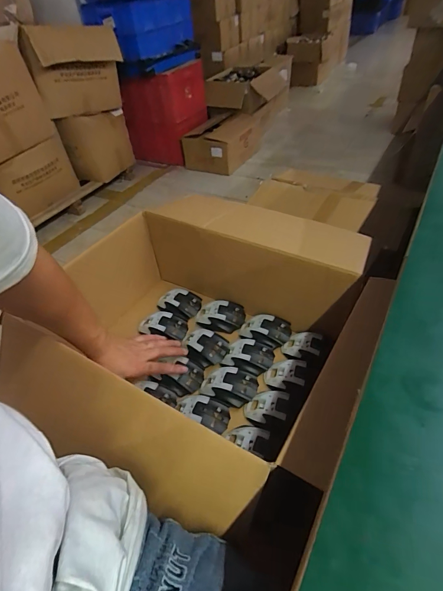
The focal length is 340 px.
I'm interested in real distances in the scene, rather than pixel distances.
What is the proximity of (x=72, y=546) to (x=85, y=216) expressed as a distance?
78.54 inches

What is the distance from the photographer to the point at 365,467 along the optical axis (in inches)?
9.67

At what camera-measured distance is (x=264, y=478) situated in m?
0.367

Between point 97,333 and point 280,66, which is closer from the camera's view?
point 97,333

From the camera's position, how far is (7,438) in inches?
10.99

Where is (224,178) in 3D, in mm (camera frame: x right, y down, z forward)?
(17, -749, 2195)

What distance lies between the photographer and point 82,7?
1753 mm

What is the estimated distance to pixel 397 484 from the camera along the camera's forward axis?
0.771ft

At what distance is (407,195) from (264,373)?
0.705 metres

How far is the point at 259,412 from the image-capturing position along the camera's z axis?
59.5cm

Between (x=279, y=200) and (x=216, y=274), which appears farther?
(x=279, y=200)

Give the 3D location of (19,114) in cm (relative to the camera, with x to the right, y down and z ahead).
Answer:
(-95.2, -84.9, 161.7)

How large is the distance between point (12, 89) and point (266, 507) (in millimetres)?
1906

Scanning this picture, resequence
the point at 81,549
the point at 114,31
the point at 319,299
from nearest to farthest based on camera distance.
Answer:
the point at 81,549 < the point at 319,299 < the point at 114,31

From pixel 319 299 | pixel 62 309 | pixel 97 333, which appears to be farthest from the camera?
pixel 319 299

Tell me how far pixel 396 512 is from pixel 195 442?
0.763 feet

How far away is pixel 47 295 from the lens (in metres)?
0.431

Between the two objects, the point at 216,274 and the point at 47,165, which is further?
the point at 47,165

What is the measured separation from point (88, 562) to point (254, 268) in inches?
20.66

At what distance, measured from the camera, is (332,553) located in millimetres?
212

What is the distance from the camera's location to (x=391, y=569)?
20.3cm

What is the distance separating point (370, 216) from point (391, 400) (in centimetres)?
80.2

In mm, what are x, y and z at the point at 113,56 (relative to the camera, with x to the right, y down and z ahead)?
(-564, -1250, 1798)
